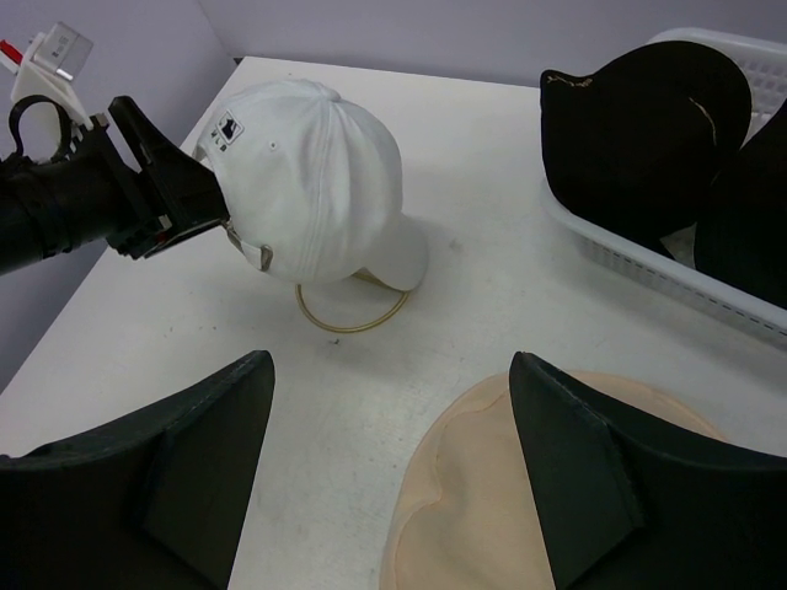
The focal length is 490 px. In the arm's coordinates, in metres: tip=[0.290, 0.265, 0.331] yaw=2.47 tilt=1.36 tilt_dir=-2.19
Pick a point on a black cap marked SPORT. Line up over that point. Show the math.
Black cap marked SPORT: pixel (641, 134)
Going straight down, the gripper lands at: (443, 430)
Offset right in the picture ≈ 0.159 m
Offset up in the picture ≈ 0.236 m
Picture right, in the arm's axes = (cos(yaw), sin(yaw)) = (cos(2.47), sin(2.47)) = (-0.783, 0.622)
Picture up, in the arm's axes = (-sin(yaw), cos(yaw)) = (-0.622, -0.783)
Move = offset right × picture right + offset up × picture up = 0.159 × (-0.783, 0.622) + 0.236 × (-0.622, -0.783) = (-0.271, -0.086) m
Goal = tip + move = (0.290, 0.265) + (-0.271, -0.086) = (0.019, 0.179) m
Length of the move = √((-0.271)² + (-0.086)²) = 0.284 m
Lined up before the move (within 0.02 m)? 0.284 ≥ 0.02, so no
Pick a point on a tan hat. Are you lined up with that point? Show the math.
Tan hat: pixel (465, 534)
Going straight down, the gripper lands at: (443, 430)
Offset right in the picture ≈ 0.010 m
Offset up in the picture ≈ -0.048 m
Picture right, in the arm's axes = (cos(yaw), sin(yaw)) = (cos(2.47), sin(2.47)) = (-0.783, 0.622)
Picture up, in the arm's axes = (-sin(yaw), cos(yaw)) = (-0.622, -0.783)
Move = offset right × picture right + offset up × picture up = 0.010 × (-0.783, 0.622) + (-0.048) × (-0.622, -0.783) = (0.022, 0.044) m
Goal = tip + move = (0.290, 0.265) + (0.022, 0.044) = (0.312, 0.309) m
Length of the move = √(0.022² + 0.044²) = 0.049 m
Lined up (within 0.02 m)? 0.049 ≥ 0.02, so no
